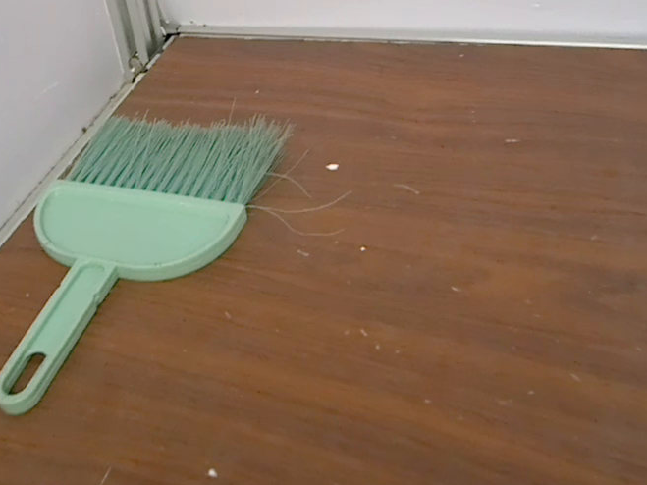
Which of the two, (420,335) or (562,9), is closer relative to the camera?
(420,335)

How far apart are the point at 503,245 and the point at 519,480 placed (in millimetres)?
106

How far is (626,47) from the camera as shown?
43.5cm

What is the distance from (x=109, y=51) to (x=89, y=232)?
0.634ft

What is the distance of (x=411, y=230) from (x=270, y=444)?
123 millimetres

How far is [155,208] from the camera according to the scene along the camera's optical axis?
1.142 feet

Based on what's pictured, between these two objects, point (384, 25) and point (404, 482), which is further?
point (384, 25)

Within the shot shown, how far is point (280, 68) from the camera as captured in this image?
1.487 feet

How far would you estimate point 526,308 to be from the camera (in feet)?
0.988

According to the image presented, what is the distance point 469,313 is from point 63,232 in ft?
0.676

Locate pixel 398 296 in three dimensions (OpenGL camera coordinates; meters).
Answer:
(0.029, -0.021, -0.308)

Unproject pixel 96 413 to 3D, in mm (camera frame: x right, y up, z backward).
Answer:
(-95, -67, -271)

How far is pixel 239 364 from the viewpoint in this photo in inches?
11.28

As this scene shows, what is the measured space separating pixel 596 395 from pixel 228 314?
144mm

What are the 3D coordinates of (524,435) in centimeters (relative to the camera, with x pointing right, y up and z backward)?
(6.6, -6.1, -26.2)

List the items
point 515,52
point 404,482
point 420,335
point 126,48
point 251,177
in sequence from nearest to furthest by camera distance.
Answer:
1. point 404,482
2. point 420,335
3. point 251,177
4. point 515,52
5. point 126,48

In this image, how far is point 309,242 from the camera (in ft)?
1.094

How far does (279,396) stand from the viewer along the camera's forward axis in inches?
10.84

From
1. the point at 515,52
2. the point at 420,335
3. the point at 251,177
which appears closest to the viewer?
the point at 420,335

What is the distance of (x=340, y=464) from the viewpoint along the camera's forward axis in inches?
10.09

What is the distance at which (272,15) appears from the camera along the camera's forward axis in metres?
0.511

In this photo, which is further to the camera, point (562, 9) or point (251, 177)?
point (562, 9)

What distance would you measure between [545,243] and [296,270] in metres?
0.111
